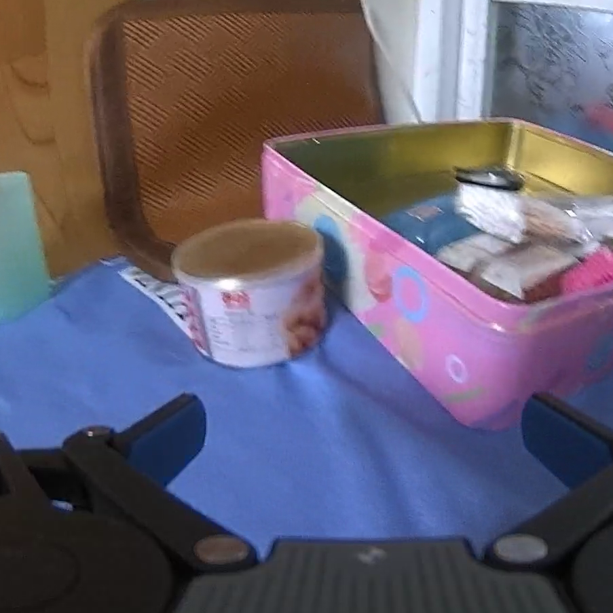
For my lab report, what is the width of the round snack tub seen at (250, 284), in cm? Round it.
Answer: 8 centimeters, roughly.
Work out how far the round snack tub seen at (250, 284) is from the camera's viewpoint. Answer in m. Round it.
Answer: The depth is 0.25 meters.
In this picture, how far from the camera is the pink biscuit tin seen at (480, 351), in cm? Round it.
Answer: The pink biscuit tin seen at (480, 351) sits about 22 centimeters away.
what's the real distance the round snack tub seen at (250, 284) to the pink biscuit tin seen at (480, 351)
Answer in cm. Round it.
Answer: Approximately 12 centimeters.
